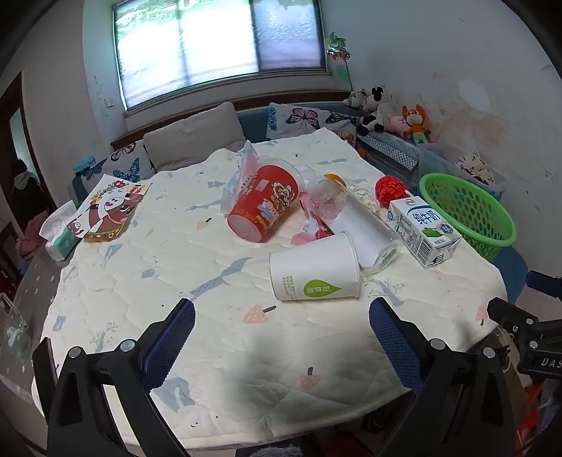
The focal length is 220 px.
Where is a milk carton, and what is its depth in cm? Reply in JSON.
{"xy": [428, 235], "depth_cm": 22.4}
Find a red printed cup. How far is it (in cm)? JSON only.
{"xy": [276, 184], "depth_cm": 30.4}
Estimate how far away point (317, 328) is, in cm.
20.5
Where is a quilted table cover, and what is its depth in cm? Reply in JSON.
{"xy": [299, 368], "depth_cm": 17.4}
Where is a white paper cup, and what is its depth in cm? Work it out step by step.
Location: (320, 269)
Edges: (270, 274), (358, 263)
Apparent size = sqrt((358 - 270)^2 + (274 - 263)^2) = 89 px
True size ≈ 8.3 cm
Distance = focal length * true size / apparent size = 220 * 8.3 / 89 = 20.5 cm
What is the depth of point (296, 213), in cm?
35.7
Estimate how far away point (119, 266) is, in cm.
30.6
